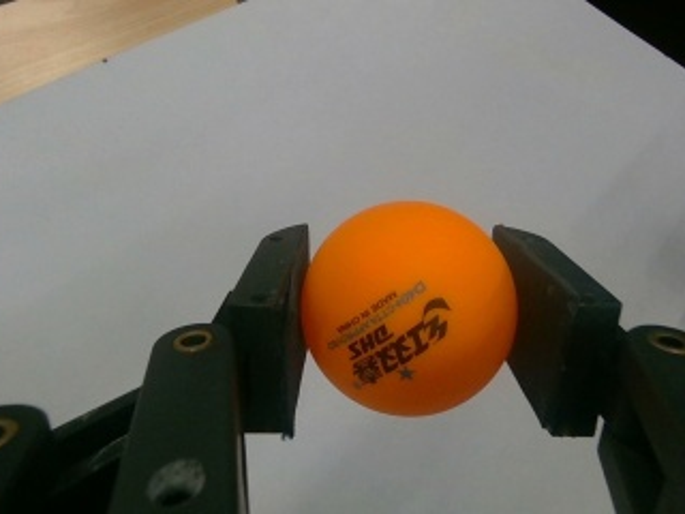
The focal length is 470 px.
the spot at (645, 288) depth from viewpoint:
28.9 cm
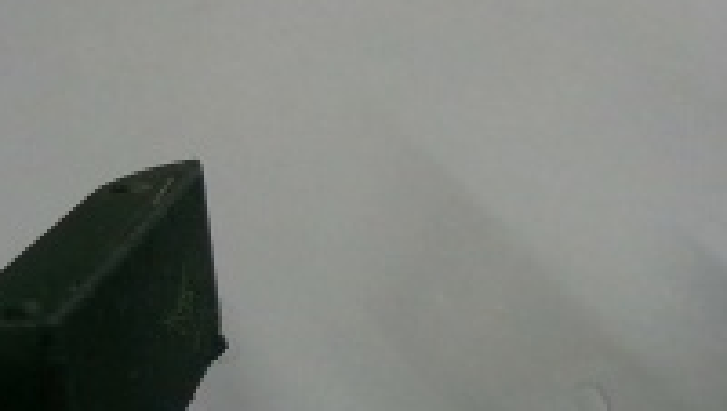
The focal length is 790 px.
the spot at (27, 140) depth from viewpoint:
18.1 cm
